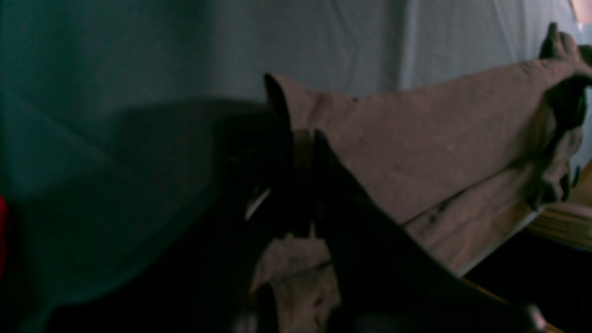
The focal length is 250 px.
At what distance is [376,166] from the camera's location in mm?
190

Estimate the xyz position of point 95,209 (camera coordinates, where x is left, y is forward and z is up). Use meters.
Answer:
(0.089, 0.107, -0.018)

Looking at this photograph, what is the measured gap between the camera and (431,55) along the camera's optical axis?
0.206 meters

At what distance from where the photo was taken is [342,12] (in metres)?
0.152

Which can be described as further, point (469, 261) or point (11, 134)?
point (469, 261)

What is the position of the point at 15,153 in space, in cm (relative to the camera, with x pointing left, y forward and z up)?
(10.5, 9.1, 0.6)

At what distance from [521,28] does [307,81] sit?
30.2cm

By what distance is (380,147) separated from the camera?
189 mm

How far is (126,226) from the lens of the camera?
4.54 inches

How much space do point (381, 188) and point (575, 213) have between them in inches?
35.19

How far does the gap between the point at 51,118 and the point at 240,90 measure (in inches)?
3.00

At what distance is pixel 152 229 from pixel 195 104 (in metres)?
0.064

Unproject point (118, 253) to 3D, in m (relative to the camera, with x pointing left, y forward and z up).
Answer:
(0.085, 0.116, -0.039)

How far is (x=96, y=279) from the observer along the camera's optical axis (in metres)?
0.113

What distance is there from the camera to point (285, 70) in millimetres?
140

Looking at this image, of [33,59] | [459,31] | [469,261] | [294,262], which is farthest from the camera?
[469,261]

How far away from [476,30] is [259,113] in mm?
234

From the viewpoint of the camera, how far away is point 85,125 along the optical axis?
100 millimetres

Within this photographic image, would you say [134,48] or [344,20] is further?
[344,20]

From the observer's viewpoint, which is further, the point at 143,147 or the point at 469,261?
the point at 469,261

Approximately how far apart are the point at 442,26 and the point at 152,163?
238 mm

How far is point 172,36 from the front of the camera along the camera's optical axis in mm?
109

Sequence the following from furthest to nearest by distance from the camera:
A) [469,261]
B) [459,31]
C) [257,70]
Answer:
[469,261] > [459,31] > [257,70]
